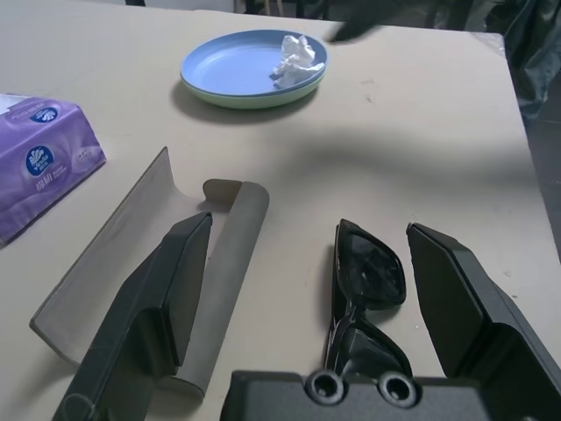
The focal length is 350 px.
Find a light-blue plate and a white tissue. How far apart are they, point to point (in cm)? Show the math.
Light-blue plate: pixel (232, 65), depth ≈ 50.0 cm
White tissue: pixel (294, 67), depth ≈ 44.7 cm
Difference in the image plane ≈ 9.2 cm
Depth difference = 50.0 - 44.7 = 5.3 cm
Distance = √(difference in the image plane² + depth difference²) = √(9.2² + 5.3²) = 10.6 cm
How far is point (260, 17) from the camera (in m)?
0.685
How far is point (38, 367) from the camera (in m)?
0.213
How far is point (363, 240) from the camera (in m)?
0.260
